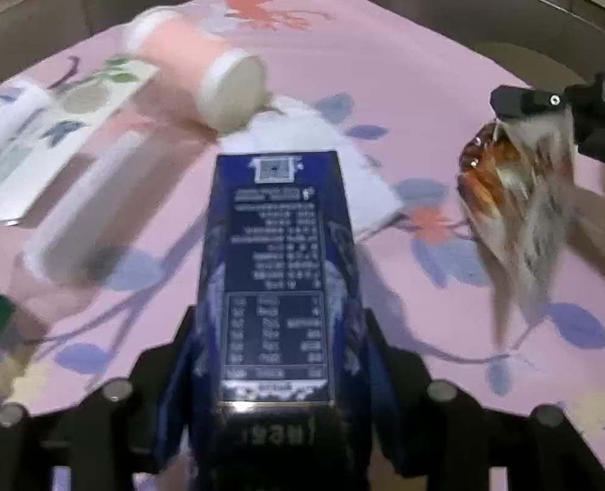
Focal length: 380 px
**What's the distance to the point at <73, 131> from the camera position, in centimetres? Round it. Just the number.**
14

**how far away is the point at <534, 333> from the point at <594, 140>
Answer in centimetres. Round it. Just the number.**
12

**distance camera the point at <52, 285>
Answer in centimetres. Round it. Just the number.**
16

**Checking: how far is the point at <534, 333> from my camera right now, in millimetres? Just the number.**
169

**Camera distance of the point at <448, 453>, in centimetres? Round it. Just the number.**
6

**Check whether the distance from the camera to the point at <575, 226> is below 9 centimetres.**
no

